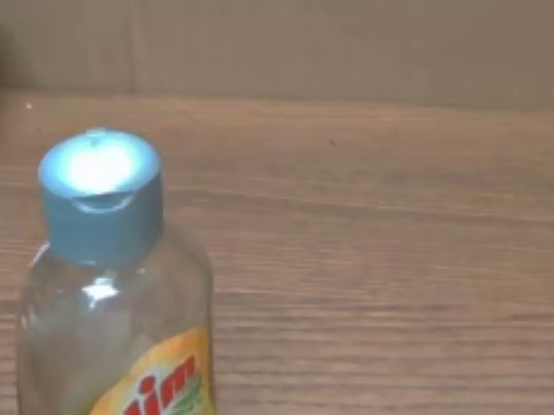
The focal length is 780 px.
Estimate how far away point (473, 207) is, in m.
0.486
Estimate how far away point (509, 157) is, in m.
0.547
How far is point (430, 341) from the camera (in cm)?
37.3
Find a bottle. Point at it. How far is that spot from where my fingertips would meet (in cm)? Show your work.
Where the fingertips would meet: pixel (274, 413), depth ≈ 9.5 cm
Bottle: pixel (116, 351), depth ≈ 20.5 cm
Forward = object depth - fingertip depth = 20.5 - 9.5 = 11.0 cm
Right of the fingertips ≈ -4.2 cm
Down from the fingertips ≈ 2.4 cm
Distance = √(forward² + right² + down²) = √(11.0² + (-4.2)² + 2.4²) = 12.0 cm
